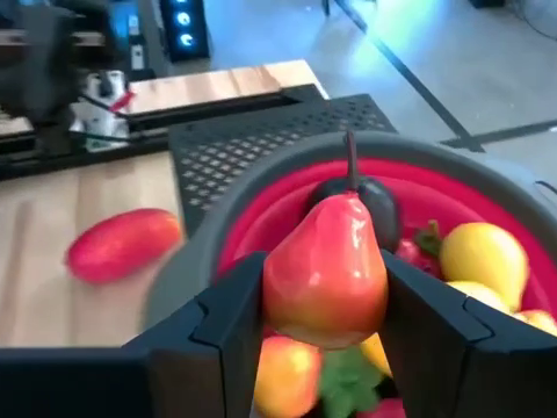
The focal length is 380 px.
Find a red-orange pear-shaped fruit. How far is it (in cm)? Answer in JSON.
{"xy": [323, 271], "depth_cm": 8.3}
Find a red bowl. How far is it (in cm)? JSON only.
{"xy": [436, 197], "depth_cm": 24.8}
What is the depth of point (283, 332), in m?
0.090
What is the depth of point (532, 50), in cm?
249.5
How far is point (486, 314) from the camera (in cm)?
6.8
